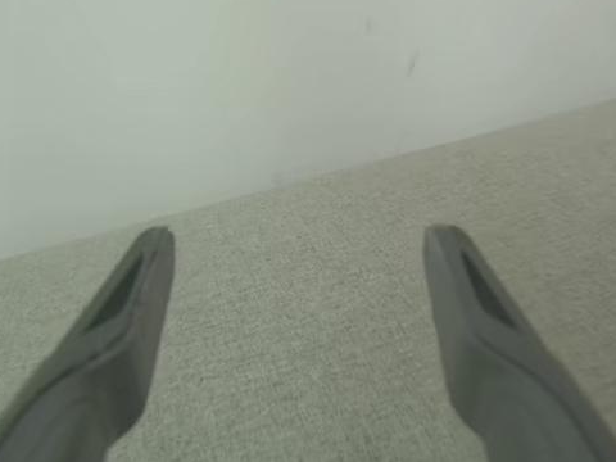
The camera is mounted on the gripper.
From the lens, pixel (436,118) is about 495 millimetres away.
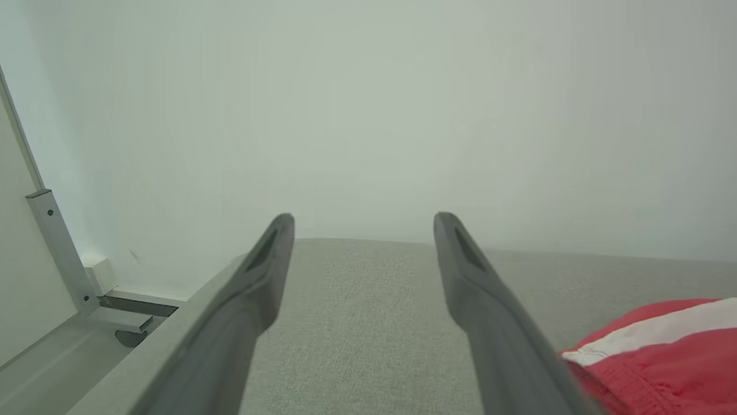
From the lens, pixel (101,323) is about 816 millimetres away.
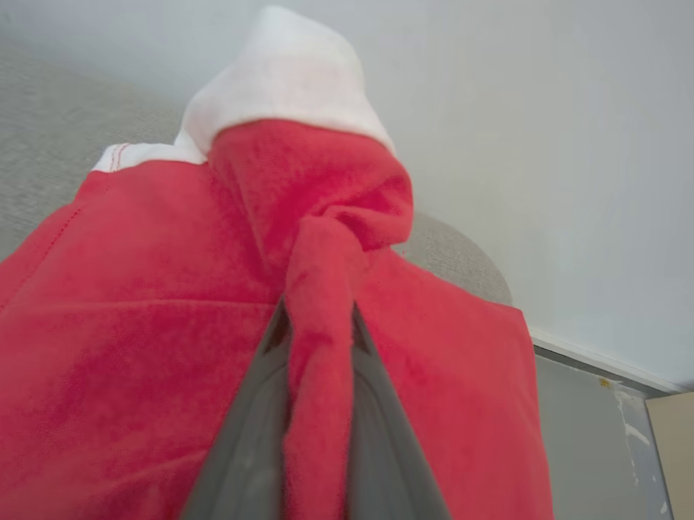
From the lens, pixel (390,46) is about 323 millimetres away.
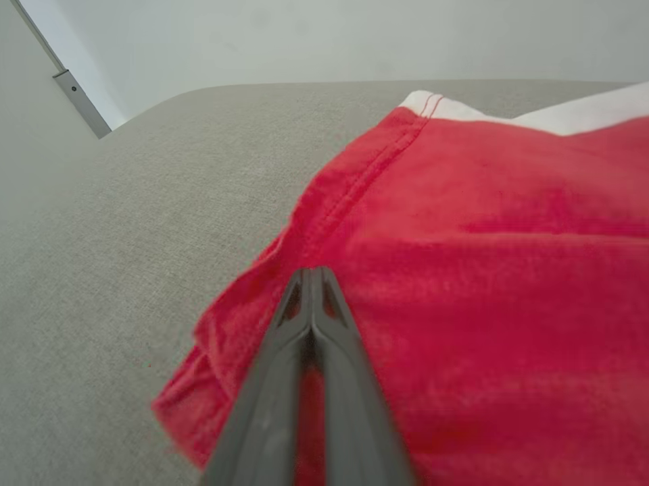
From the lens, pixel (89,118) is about 992 millimetres away.
